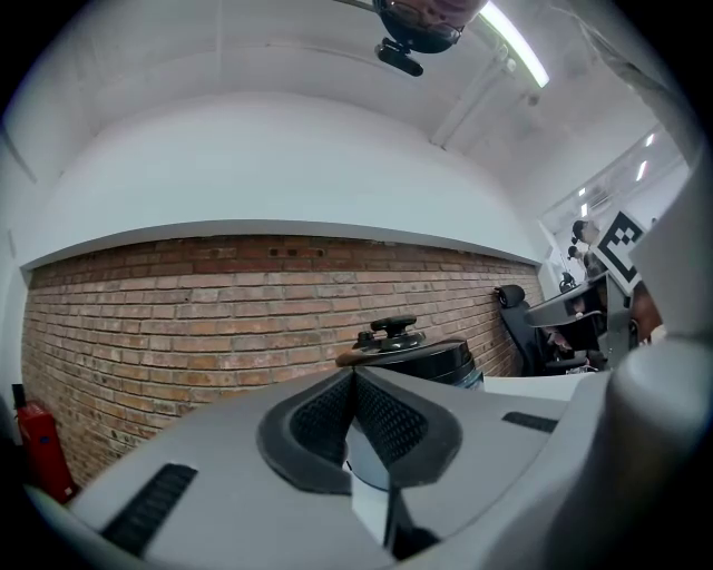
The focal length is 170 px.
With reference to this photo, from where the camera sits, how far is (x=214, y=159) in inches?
21.10

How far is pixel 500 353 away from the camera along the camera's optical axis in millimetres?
894

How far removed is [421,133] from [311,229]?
75.44 inches

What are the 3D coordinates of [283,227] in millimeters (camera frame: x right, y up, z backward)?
(-257, 215, -594)

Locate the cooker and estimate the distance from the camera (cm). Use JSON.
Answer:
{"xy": [412, 351], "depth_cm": 22.4}

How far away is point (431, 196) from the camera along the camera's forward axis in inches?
35.54

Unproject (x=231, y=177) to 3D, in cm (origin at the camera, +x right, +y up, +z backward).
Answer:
(-49.4, 43.9, -53.6)

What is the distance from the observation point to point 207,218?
1.524ft

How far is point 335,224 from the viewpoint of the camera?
62.4cm

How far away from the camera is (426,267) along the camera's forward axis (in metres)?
0.877

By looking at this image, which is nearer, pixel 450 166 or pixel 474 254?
pixel 474 254

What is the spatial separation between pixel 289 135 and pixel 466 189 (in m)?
1.405

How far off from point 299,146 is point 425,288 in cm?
98.8

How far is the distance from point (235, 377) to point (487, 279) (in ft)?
5.145

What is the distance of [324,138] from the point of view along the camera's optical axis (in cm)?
79.7

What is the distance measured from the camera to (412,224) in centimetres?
74.9

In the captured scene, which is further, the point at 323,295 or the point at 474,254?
the point at 474,254

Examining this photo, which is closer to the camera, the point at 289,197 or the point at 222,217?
the point at 222,217
